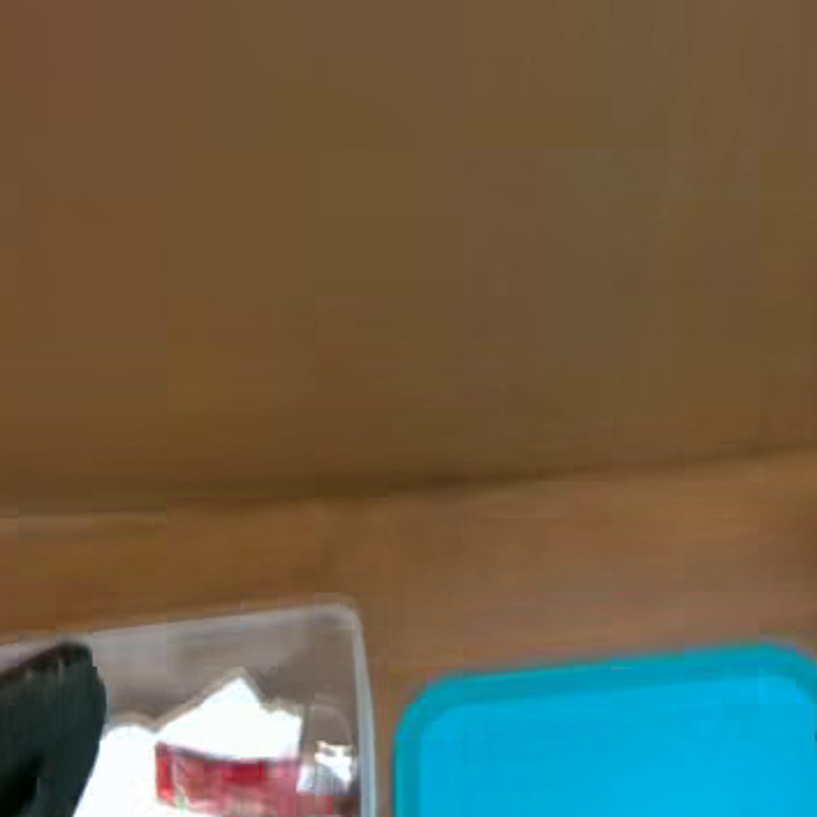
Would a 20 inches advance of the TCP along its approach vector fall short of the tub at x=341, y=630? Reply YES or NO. NO
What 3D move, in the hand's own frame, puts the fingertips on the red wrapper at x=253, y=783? Left: 5.1 inches, down: 13.0 inches, forward: 9.5 inches
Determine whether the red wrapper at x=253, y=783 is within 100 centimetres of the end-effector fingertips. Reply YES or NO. YES
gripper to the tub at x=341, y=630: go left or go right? Left
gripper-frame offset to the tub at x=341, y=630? Left: 3.1 inches, down: 10.1 inches, forward: 11.7 inches
